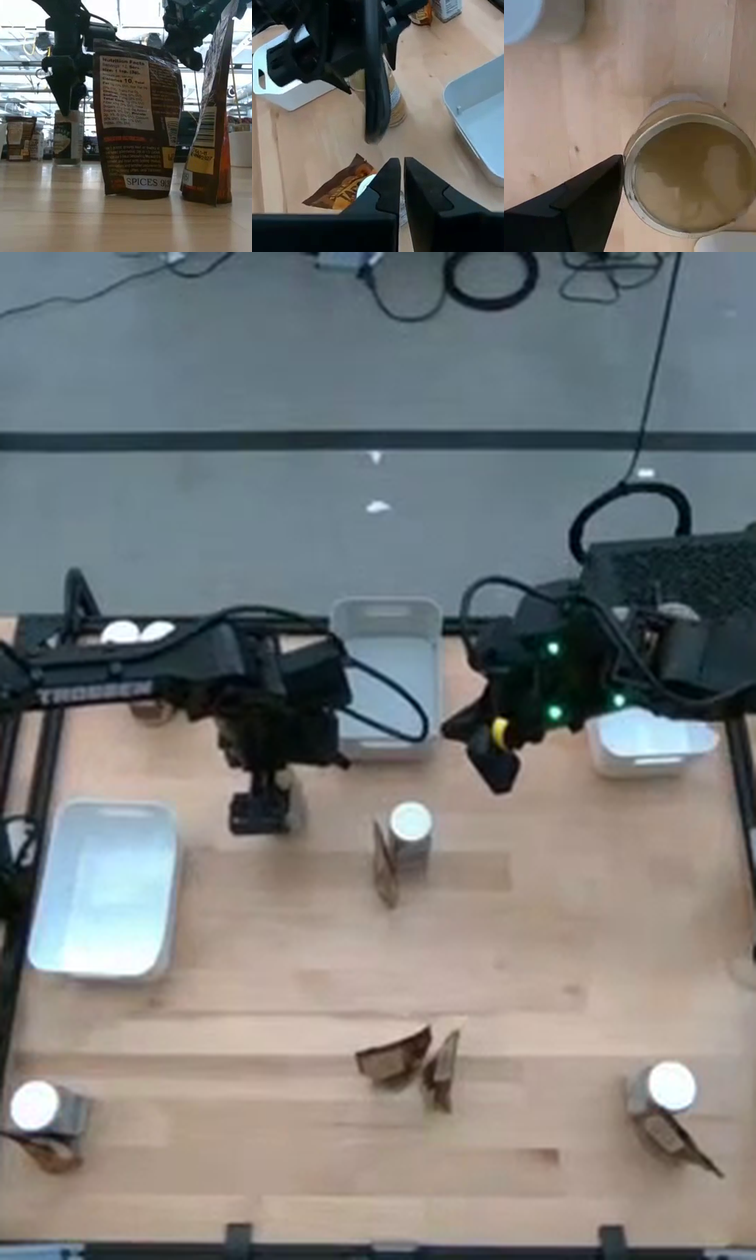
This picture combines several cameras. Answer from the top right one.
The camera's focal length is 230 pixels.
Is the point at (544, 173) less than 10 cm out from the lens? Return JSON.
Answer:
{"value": false}
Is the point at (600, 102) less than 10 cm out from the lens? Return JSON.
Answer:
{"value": false}
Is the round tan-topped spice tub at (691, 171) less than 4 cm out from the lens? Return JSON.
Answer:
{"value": false}
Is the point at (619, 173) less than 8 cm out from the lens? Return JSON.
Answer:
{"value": false}
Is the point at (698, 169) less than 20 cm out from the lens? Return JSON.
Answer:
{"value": true}
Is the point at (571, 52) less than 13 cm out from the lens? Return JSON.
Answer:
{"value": false}
